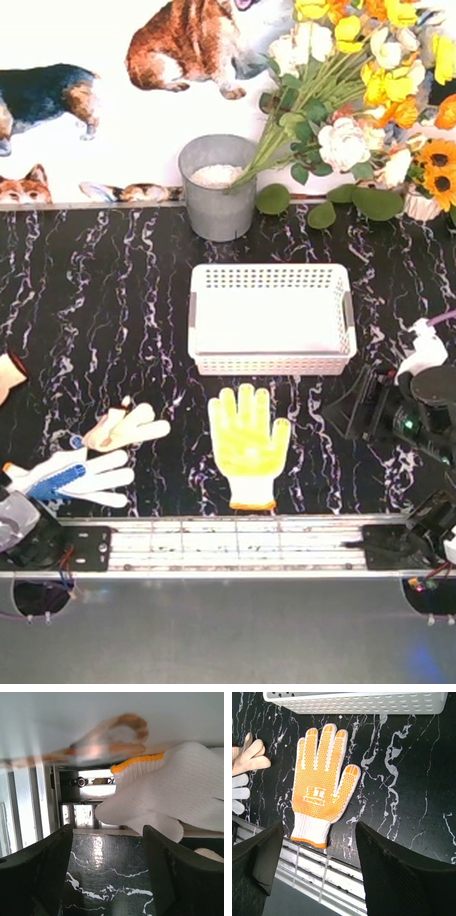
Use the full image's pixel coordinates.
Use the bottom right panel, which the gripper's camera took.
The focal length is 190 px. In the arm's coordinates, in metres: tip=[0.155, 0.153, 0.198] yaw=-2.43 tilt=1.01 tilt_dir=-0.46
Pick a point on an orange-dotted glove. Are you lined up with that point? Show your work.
Orange-dotted glove: at (322, 788)
Spot straight below the gripper: (383, 816)
Error right in the image ≈ -0.111 m
Error up in the image ≈ 0.049 m
Image right, in the arm's axes = (cos(yaw), sin(yaw)) = (cos(-2.43), sin(-2.43)) = (-0.757, -0.653)
Image up, in the arm's axes = (-sin(yaw), cos(yaw)) = (0.653, -0.757)
Move = error right * image right + error up * image up = -0.111 * (-0.757, -0.653) + 0.049 * (0.653, -0.757) = (0.116, 0.035) m
Goal = tip + move = (0.155, 0.153) + (0.116, 0.035) = (0.271, 0.188) m
Length of the move = sqrt(0.116^2 + 0.035^2) = 0.121 m
Lined up (within 0.02 m)? 0.121 >= 0.02, so no
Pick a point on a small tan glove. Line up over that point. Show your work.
Small tan glove: at (244, 756)
Spot straight below the gripper: (383, 816)
Error right in the image ≈ -0.322 m
Error up in the image ≈ 0.135 m
Image right, in the arm's axes = (cos(yaw), sin(yaw)) = (cos(-2.43), sin(-2.43)) = (-0.757, -0.653)
Image up, in the arm's axes = (-sin(yaw), cos(yaw)) = (0.653, -0.757)
Move = error right * image right + error up * image up = -0.322 * (-0.757, -0.653) + 0.135 * (0.653, -0.757) = (0.332, 0.108) m
Goal = tip + move = (0.155, 0.153) + (0.332, 0.108) = (0.487, 0.261) m
Length of the move = sqrt(0.332^2 + 0.108^2) = 0.349 m
Already lined up (within 0.02 m)? 0.349 >= 0.02, so no
